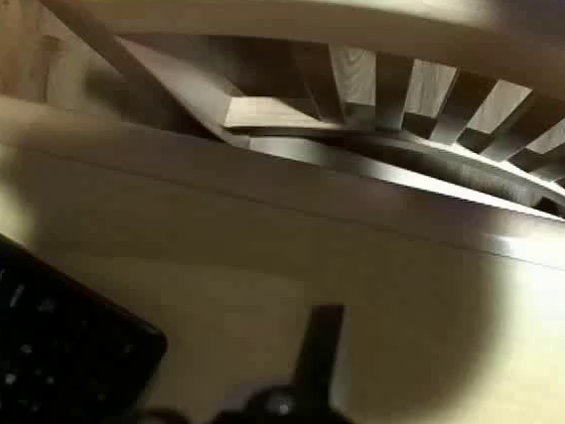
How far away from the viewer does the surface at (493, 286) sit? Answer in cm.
The depth is 40.4 cm.
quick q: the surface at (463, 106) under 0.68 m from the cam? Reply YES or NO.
YES
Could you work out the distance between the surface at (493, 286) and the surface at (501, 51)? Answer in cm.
Somewhere around 15.0 cm.
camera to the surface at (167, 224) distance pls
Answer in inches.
16.8 in from the camera.
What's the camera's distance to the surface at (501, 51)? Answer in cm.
30.8 cm.
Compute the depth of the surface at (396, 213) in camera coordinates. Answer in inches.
Maybe 16.2 in.
